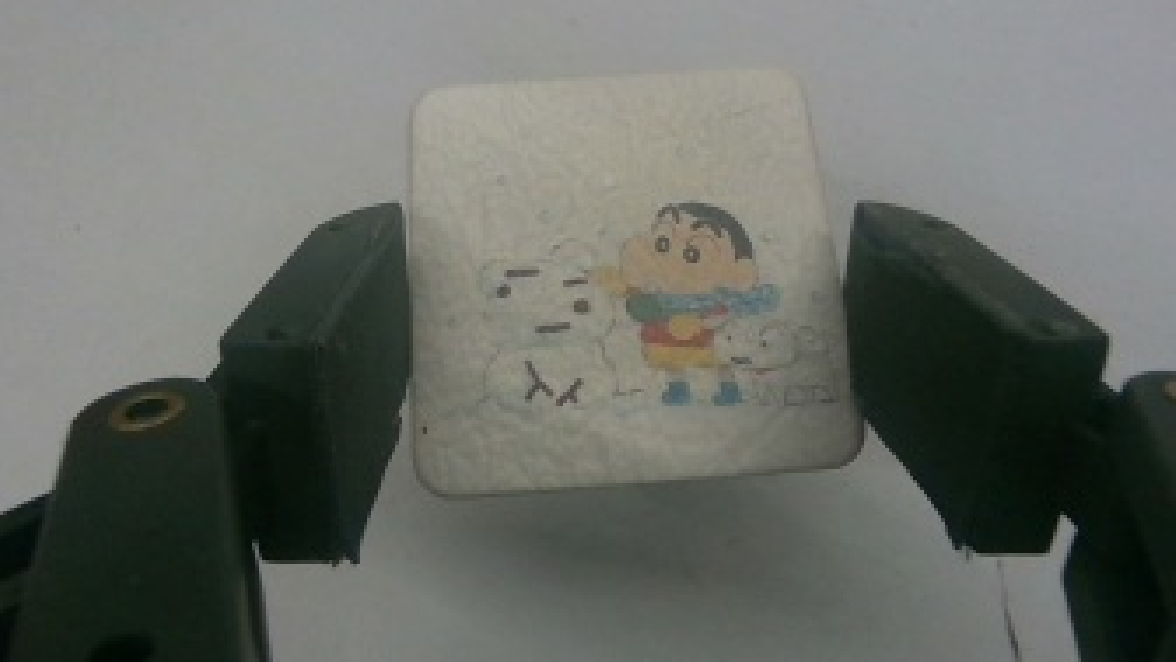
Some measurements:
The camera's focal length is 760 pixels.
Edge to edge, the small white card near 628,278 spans 5 centimetres.
